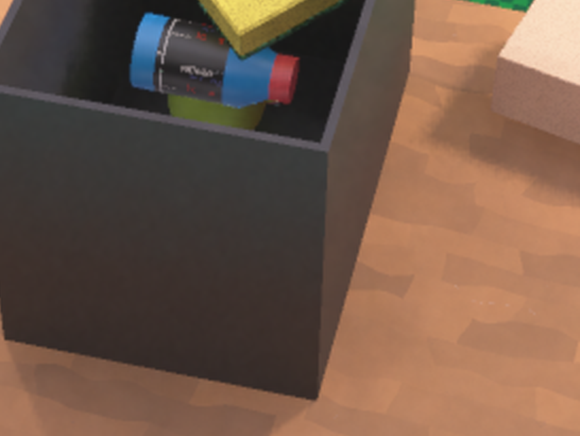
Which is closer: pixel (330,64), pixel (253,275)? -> The nearer one is pixel (253,275).
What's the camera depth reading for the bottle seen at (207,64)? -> The camera is 1.28 m from the bottle seen at (207,64).
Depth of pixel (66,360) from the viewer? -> Somewhere near 1.26 m.
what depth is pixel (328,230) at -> Somewhere near 1.14 m.
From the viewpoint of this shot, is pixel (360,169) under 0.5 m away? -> no
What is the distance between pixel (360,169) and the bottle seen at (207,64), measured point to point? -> Approximately 0.12 m.
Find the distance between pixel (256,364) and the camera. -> Looks like 1.23 m.
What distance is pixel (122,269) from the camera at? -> Around 1.19 m.
